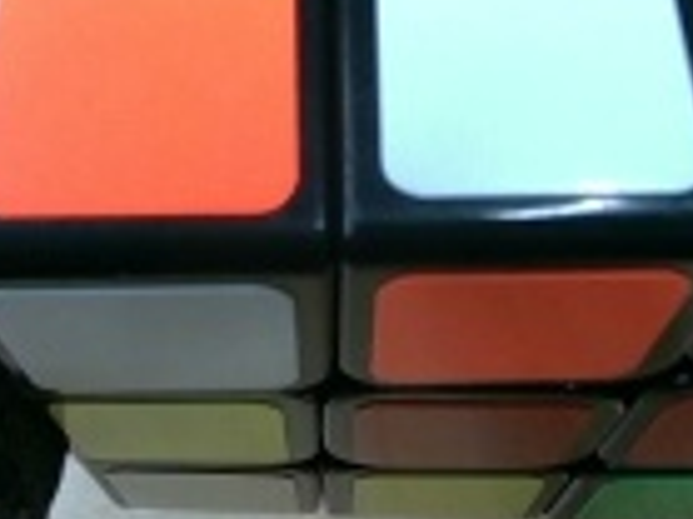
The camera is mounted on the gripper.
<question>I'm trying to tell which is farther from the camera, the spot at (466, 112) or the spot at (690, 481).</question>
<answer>The spot at (690, 481)</answer>
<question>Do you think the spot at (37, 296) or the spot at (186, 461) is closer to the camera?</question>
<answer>The spot at (37, 296)</answer>
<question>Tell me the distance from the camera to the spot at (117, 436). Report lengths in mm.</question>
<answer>84 mm</answer>
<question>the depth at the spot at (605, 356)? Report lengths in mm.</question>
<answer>72 mm</answer>
